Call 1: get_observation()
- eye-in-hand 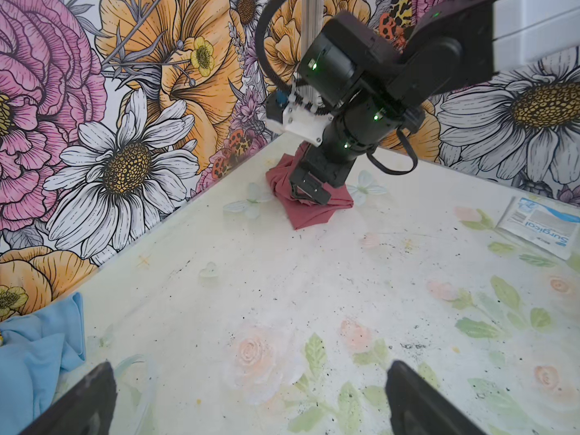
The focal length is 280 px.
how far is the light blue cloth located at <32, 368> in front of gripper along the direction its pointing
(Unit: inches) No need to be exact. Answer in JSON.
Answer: {"result_in": 7}
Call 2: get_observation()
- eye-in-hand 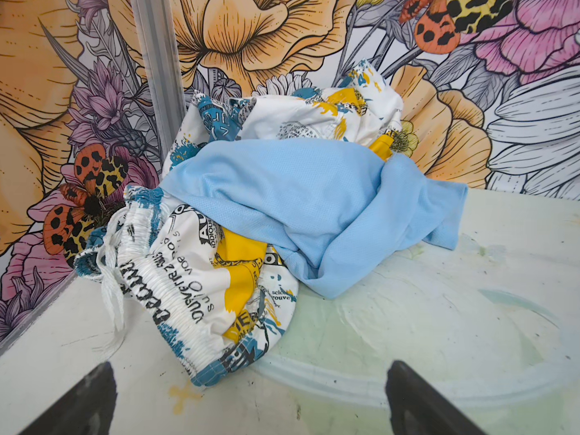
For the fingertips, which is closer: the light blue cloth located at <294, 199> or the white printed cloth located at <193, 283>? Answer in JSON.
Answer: {"result": "white printed cloth"}
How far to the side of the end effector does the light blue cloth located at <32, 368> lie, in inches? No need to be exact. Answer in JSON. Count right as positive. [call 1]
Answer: {"right_in": -11}
